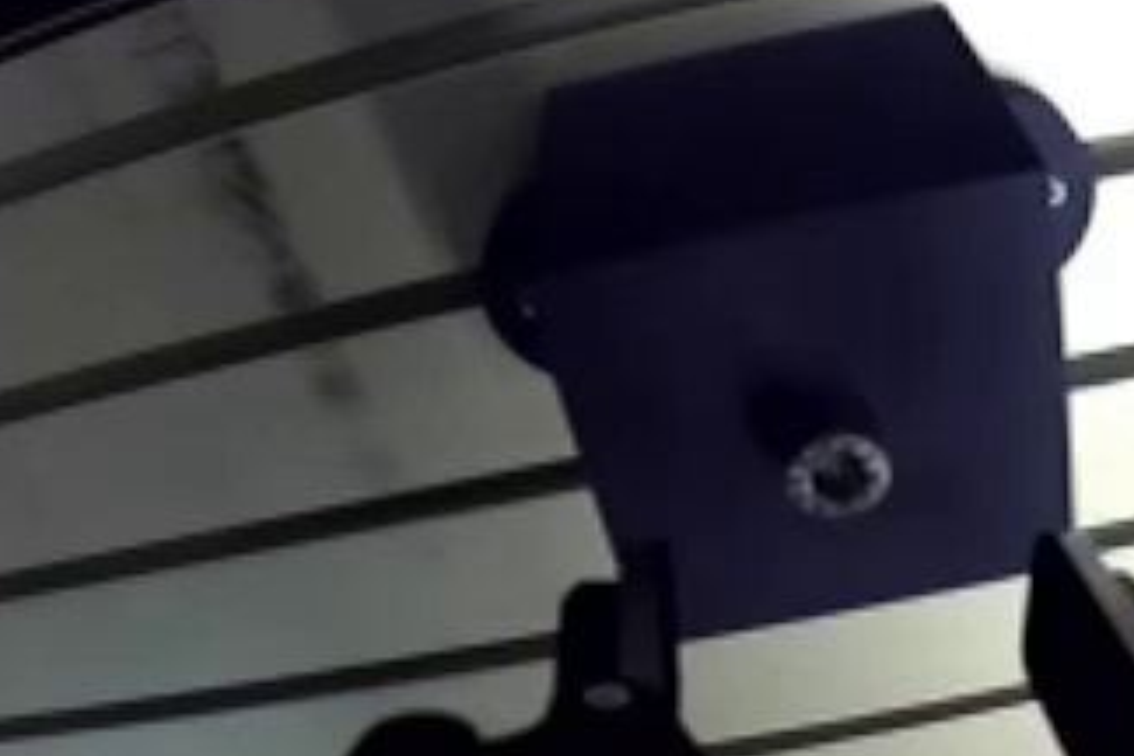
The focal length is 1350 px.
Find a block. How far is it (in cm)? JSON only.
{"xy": [789, 302], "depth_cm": 18.5}
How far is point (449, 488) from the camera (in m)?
0.302
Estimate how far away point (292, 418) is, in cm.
28.4
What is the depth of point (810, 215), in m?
0.178
